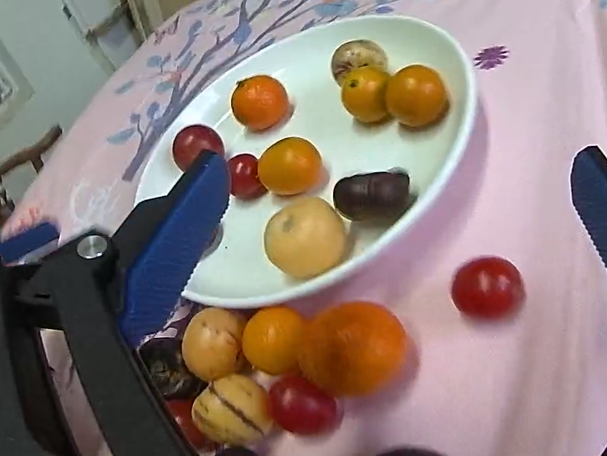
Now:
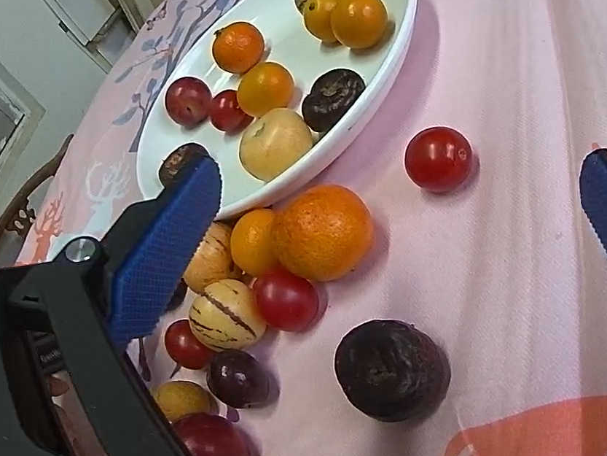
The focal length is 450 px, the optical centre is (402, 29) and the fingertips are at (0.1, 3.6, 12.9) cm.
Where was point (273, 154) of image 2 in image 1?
[304, 252]
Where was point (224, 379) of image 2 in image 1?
out of view
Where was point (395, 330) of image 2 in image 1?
out of view
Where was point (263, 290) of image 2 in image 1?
[280, 396]
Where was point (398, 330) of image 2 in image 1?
out of view
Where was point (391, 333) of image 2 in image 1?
out of view
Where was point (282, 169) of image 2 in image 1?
[313, 272]
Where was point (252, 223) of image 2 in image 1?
[272, 322]
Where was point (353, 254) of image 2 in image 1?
[383, 375]
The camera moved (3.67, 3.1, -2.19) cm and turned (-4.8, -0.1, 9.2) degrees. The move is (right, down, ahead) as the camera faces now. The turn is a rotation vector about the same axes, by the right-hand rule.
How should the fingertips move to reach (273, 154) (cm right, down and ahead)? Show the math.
Same point in image 1: (304, 252)
Lens distortion: significant, but it mostly cancels in the depth
With the camera's turn undone = (304, 252) rotated by (4.8, 0.1, -9.2) degrees = (341, 219)
Parallax in x = 341 - 273 = 68 px
Pixels from centre = 341 - 402 = -61 px
Depth = (focal length * move right - pixels from centre * move ahead) / parallax = (450 * 3.67 - (-61) * (-2.19)) / 68 = (1651.5 - 133.59) / 68 = 1517.91 / 68 = 22.3 cm
Right of the camera ≈ -6.8 cm
Down from the camera ≈ 6.6 cm
Offset = (right, down, depth) - fingertips = (-6.8, 6.6, 22.3) - (0.1, 3.6, 12.9) = (-6.9, 3.0, 9.4) cm
Is that point where the fingertips would close? no
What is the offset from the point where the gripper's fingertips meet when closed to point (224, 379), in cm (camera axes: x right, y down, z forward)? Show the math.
Same point in image 1: out of view, so can't triangulate
Estimated depth ≈ 14.0 cm
Right of the camera ≈ -7.8 cm
Down from the camera ≈ 15.3 cm
Offset = (right, down, depth) - fingertips = (-7.8, 15.3, 14.0) - (0.1, 3.6, 12.9) = (-7.9, 11.7, 1.1) cm
Is that point where the fingertips would close? no
